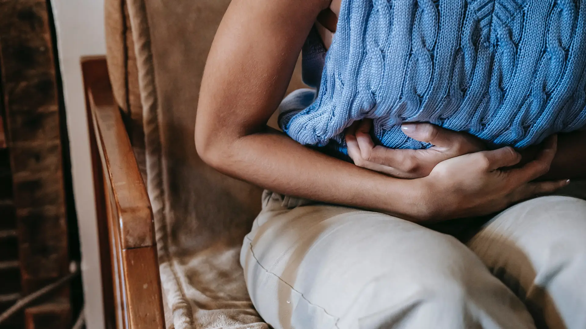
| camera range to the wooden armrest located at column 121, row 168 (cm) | 80.8 |
